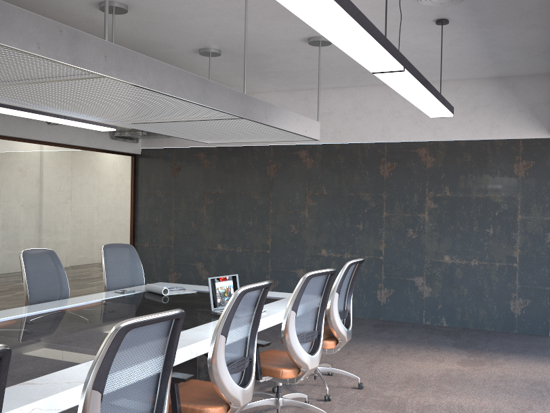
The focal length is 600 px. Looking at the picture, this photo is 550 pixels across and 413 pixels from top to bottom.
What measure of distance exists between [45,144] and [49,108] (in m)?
4.17

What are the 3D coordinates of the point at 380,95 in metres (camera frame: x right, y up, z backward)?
(1.51, 1.59, -8.60)

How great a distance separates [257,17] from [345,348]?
12.1ft

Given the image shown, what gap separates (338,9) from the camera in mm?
2605

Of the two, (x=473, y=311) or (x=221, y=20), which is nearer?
(x=221, y=20)

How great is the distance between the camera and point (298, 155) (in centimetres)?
913

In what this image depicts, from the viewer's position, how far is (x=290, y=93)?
362 inches

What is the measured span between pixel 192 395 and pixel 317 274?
1.15m

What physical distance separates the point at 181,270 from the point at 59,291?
14.8 feet

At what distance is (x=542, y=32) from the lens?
5.86m

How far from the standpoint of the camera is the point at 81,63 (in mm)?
3173

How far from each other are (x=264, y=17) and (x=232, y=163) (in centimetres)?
415

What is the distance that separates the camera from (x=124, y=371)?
247cm

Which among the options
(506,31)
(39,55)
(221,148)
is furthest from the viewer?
(221,148)

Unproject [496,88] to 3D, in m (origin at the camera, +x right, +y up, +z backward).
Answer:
(2.93, 1.56, -7.93)

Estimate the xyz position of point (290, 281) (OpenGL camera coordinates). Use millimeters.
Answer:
(234, -1152, -9175)

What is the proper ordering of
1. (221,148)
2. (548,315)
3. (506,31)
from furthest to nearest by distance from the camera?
(221,148) → (548,315) → (506,31)

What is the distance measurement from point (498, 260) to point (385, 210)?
166cm

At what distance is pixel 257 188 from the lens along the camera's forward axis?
942cm

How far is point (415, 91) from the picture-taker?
436cm

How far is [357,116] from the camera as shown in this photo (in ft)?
28.7

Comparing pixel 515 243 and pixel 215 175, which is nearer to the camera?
pixel 515 243

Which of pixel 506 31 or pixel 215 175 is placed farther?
pixel 215 175
